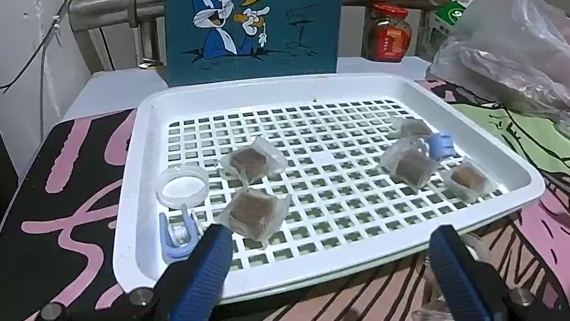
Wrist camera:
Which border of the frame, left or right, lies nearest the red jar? right
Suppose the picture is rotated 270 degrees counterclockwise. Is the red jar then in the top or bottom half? bottom
